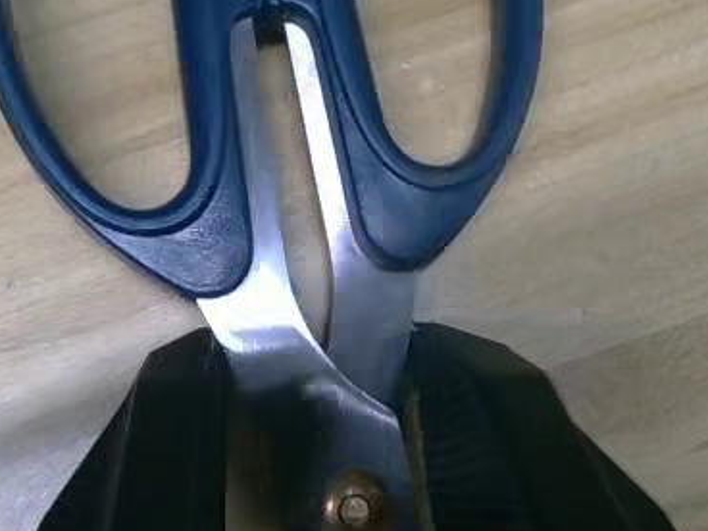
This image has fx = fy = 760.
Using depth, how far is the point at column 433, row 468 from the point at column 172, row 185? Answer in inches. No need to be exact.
2 in

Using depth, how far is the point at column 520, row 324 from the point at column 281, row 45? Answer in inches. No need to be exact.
2 in

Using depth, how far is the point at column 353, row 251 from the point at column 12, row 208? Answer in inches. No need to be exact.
2 in

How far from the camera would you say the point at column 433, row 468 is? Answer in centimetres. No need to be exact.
9 cm

